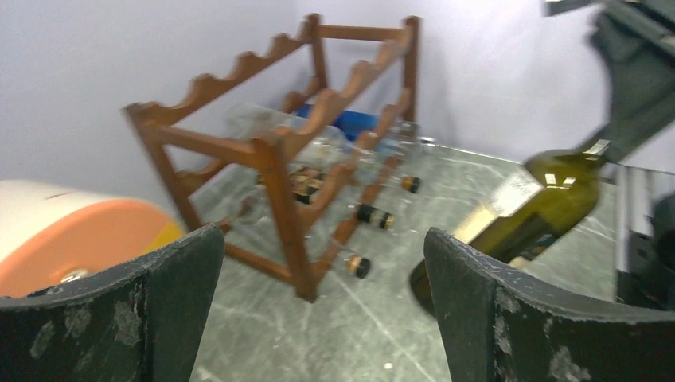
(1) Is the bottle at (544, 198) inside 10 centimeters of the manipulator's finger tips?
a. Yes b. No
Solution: b
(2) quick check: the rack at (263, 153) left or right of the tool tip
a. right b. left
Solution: b
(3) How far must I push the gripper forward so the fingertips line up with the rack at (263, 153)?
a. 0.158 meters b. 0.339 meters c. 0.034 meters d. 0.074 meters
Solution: a
